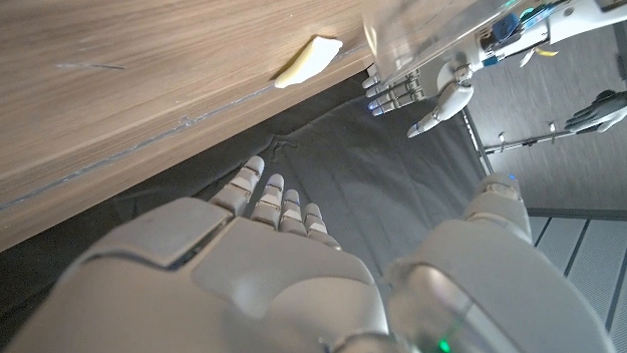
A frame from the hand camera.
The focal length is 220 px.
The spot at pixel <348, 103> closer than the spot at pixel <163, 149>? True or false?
False
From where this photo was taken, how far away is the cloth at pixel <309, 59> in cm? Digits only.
33.3
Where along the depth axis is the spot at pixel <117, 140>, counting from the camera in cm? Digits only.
27.1
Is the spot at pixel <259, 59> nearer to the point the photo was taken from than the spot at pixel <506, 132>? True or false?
True
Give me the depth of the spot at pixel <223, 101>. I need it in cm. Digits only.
35.1
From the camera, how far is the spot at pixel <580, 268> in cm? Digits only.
130.4
